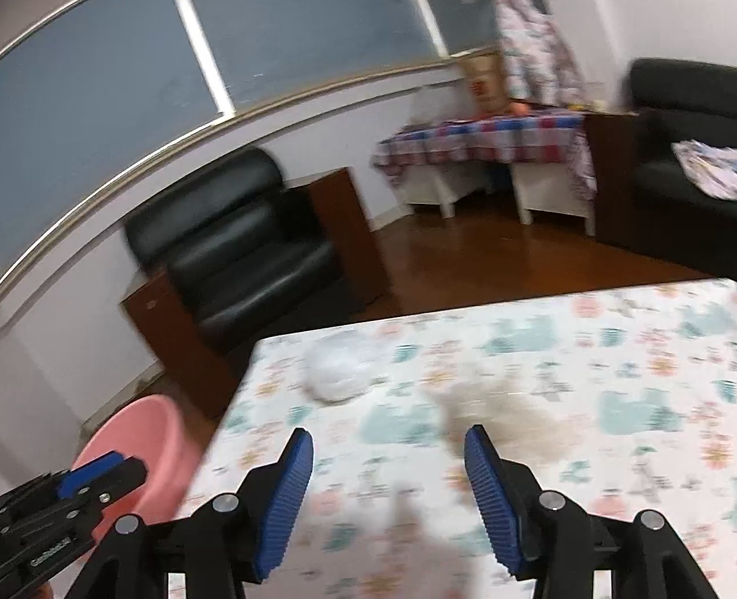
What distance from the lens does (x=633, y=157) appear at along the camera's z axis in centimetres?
88.9

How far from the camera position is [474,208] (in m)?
1.97

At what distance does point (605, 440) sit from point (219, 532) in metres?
0.21

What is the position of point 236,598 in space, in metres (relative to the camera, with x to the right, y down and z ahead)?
(-0.025, 0.052, 0.043)

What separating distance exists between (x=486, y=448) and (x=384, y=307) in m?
1.27

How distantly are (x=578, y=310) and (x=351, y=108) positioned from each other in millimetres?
1987

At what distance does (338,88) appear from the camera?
5.770 ft

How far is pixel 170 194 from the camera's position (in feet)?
4.59

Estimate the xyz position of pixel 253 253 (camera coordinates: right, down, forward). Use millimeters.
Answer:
(-483, -201, 1427)

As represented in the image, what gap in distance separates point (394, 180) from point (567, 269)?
129.5cm

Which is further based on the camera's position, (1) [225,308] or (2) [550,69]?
(2) [550,69]

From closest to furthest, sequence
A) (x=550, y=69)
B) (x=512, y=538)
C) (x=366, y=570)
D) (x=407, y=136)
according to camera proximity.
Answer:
1. (x=512, y=538)
2. (x=366, y=570)
3. (x=550, y=69)
4. (x=407, y=136)

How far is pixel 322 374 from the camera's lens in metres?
0.27

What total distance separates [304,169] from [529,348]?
1.82 meters

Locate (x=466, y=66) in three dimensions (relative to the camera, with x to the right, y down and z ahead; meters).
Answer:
(0.479, -1.244, 1.512)

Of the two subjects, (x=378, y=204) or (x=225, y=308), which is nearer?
(x=225, y=308)

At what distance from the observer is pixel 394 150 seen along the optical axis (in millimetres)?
1945

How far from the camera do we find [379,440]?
244 millimetres

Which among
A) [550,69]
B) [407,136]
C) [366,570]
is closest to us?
[366,570]

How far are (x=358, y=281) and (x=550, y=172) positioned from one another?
36.87 inches

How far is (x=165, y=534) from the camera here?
0.06m

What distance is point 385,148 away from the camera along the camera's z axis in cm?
199.6

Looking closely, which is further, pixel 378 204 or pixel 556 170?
pixel 378 204
